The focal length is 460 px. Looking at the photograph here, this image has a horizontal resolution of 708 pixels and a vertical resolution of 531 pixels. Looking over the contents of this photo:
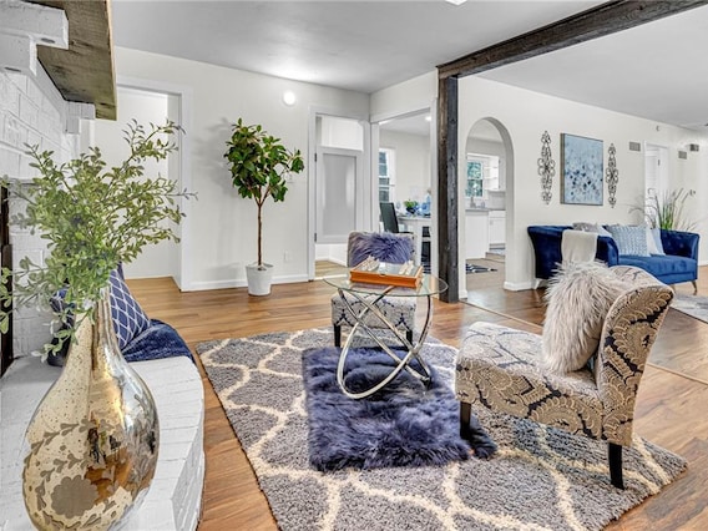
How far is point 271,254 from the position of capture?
5.58m

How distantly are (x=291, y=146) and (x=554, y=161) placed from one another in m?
3.36

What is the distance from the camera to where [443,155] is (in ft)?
15.5

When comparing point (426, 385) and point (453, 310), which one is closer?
point (426, 385)

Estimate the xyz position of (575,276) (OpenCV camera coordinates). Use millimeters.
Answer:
(877, 42, 1792)

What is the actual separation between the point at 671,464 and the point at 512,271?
3960mm

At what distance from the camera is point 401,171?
8968 mm

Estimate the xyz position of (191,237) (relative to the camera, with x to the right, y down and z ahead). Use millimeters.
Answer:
(-1773, -306, 5068)

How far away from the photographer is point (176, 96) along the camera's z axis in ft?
16.7

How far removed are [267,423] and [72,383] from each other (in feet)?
4.10

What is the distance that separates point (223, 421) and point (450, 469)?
1045mm

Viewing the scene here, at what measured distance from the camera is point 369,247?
3.46 m

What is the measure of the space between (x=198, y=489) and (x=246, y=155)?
3.88 m

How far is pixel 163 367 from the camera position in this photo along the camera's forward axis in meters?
1.82

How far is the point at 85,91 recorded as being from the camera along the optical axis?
6.85ft

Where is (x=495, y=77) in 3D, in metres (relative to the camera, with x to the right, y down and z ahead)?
(1.58, -2.10, 5.09)

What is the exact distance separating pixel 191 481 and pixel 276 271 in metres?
4.35

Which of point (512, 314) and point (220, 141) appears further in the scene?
point (220, 141)

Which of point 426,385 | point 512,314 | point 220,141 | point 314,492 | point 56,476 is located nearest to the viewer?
point 56,476

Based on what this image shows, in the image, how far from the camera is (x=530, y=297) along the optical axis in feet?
16.9

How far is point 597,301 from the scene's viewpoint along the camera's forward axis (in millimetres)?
1683

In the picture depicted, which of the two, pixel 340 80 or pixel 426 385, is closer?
pixel 426 385

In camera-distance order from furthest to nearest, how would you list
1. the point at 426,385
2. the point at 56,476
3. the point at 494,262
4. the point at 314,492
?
the point at 494,262 > the point at 426,385 > the point at 314,492 > the point at 56,476
